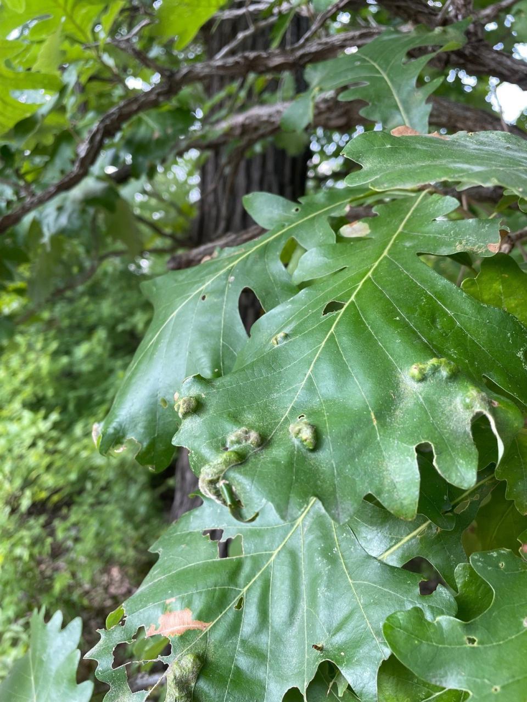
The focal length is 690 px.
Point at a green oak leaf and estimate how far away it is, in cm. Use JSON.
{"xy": [208, 320], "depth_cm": 25.1}
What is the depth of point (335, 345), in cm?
19.7
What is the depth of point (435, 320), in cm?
19.8
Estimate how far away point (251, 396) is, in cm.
19.2
